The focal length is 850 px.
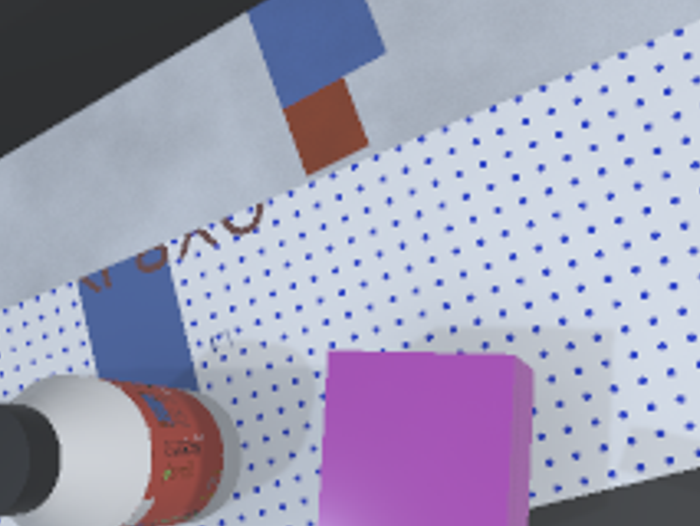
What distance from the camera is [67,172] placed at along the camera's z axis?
345 millimetres

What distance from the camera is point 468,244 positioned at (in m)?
0.29

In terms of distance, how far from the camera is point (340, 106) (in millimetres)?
314

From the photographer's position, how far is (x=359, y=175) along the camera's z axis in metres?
0.31

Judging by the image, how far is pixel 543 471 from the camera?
10.52 inches

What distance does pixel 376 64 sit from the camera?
1.027 ft

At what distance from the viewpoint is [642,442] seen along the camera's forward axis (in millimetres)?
261
